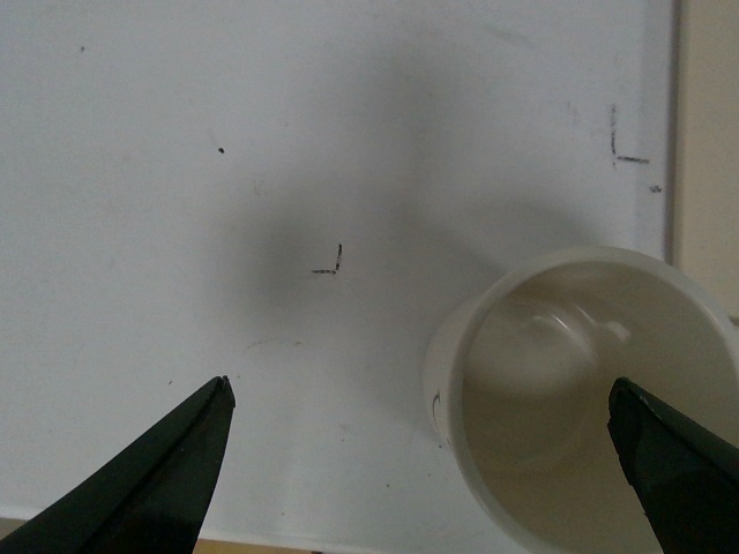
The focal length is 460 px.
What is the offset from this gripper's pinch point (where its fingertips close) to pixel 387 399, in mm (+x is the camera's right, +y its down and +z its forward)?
(-1, 31, 104)

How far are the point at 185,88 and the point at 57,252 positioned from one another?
99mm

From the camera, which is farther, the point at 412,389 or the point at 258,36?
the point at 258,36

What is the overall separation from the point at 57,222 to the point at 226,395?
170 mm

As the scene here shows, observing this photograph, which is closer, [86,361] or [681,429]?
[681,429]

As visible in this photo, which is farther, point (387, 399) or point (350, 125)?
point (350, 125)

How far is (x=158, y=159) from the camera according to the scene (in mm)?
219

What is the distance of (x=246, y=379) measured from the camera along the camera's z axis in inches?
8.05

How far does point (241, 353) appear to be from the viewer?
0.677ft

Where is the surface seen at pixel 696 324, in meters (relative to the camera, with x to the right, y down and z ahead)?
(0.099, 0.012, 0.138)

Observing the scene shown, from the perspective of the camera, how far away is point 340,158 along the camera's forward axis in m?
0.225

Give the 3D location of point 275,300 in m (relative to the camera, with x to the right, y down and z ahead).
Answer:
(-0.043, 0.008, 0.211)

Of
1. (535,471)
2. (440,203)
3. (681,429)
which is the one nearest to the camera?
(681,429)

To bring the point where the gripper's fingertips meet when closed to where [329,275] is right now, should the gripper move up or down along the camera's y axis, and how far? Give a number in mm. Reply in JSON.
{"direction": "up", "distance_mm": 25}

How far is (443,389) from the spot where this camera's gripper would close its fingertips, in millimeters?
31

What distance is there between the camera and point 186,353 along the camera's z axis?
0.672 ft

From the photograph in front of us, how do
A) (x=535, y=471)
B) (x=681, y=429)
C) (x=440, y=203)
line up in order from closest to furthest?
1. (x=681, y=429)
2. (x=535, y=471)
3. (x=440, y=203)

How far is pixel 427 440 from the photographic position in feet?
0.670

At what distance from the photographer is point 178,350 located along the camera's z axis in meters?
0.205

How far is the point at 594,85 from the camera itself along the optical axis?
23.7 centimetres

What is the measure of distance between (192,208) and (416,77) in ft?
0.422

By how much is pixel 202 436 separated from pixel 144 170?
0.571ft

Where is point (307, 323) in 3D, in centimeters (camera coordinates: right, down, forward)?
(-2.8, 1.8, 21.0)

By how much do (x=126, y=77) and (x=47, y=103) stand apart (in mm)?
39

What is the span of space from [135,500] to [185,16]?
242mm

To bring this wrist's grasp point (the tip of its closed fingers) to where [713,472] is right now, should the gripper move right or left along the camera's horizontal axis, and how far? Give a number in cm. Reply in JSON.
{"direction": "right", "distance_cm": 4.6}

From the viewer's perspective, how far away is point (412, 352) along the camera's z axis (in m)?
0.210
